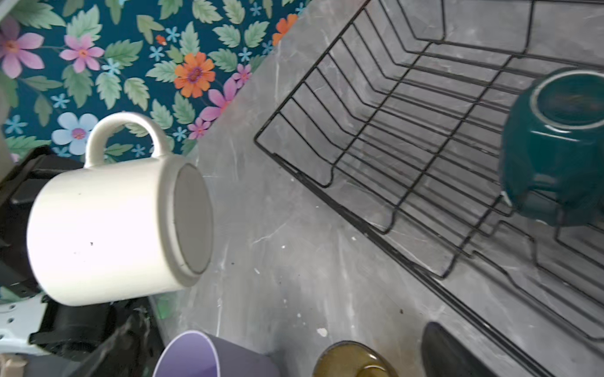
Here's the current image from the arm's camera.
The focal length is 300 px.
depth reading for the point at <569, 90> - 0.21 meters
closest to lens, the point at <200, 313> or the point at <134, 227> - the point at <134, 227>
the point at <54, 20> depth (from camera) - 0.48 meters
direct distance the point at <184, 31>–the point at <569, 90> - 0.66 meters
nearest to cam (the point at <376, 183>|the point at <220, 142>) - the point at <376, 183>
